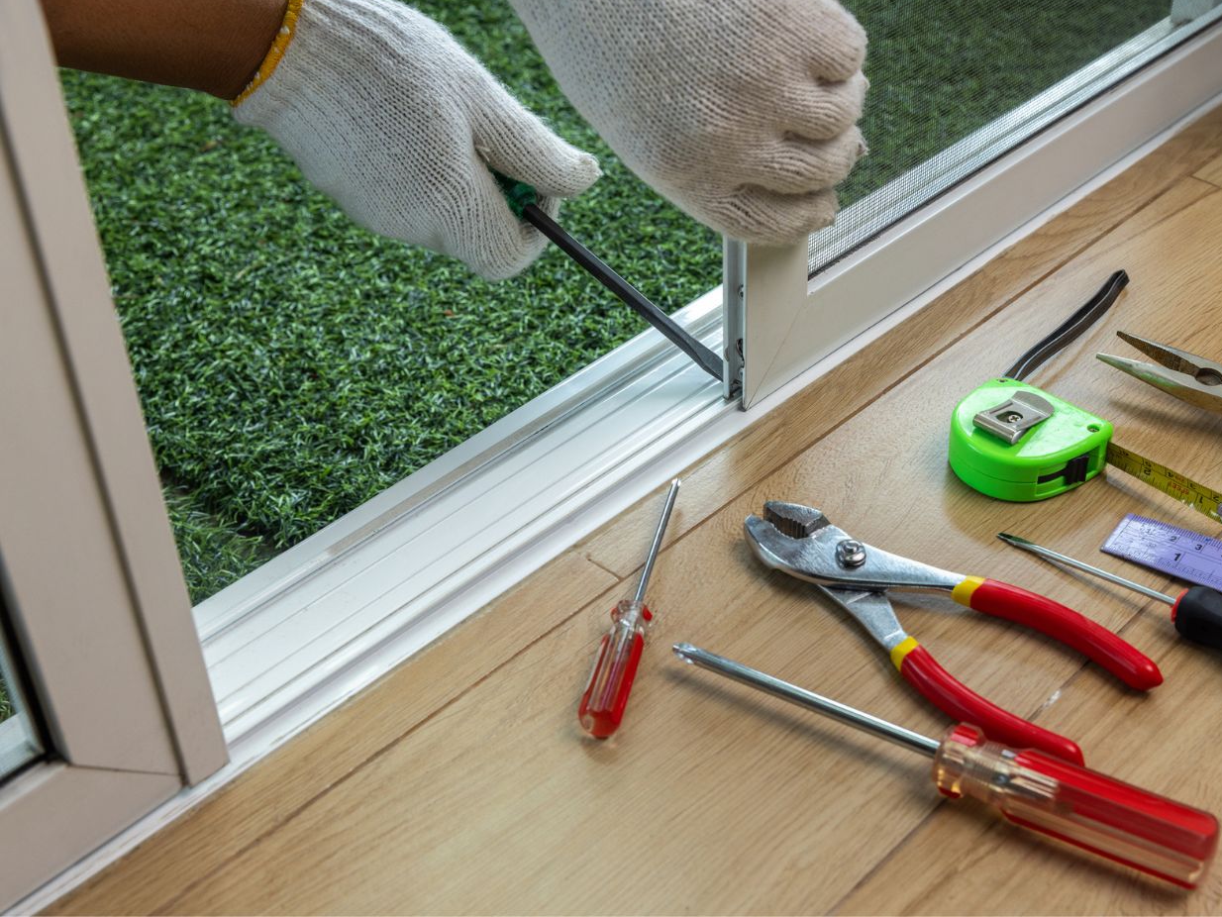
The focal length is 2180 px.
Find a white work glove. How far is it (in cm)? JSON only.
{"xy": [409, 128], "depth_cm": 80.8}
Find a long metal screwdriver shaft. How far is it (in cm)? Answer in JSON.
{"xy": [805, 699], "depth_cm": 73.6}
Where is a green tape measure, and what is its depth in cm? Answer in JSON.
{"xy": [1060, 453], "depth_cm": 81.4}
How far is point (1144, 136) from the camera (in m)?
1.028
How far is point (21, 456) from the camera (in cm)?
63.3
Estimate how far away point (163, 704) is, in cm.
70.6
